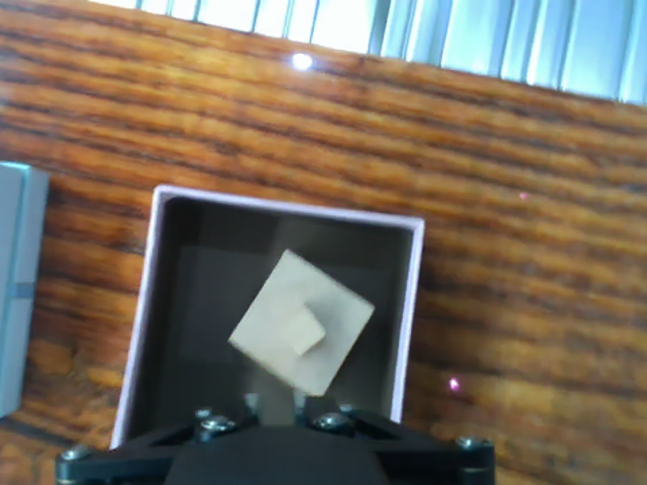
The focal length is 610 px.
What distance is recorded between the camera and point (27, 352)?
1.276 ft

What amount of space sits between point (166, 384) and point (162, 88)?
0.194 meters

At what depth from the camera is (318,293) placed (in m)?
0.328

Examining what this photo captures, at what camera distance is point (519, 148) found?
40.4 cm

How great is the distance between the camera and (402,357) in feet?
1.063

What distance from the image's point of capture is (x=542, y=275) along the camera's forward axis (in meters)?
0.401

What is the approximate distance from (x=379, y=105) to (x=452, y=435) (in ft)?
0.713

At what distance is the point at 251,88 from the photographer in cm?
40.1

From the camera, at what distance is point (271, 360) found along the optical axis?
0.323m

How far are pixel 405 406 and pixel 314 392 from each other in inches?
3.72

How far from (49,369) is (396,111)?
0.283 metres

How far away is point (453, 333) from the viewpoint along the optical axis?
39.8 centimetres

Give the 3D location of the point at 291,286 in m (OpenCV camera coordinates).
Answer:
(-0.017, 0.024, 0.327)

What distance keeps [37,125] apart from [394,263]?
0.252m

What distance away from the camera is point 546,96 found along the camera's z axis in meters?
0.406

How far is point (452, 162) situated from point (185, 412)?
0.773ft

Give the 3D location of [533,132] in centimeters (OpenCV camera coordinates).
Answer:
(13.5, -7.1, 40.5)

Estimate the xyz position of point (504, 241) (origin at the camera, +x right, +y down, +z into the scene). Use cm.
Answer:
(11.6, 0.0, 40.1)
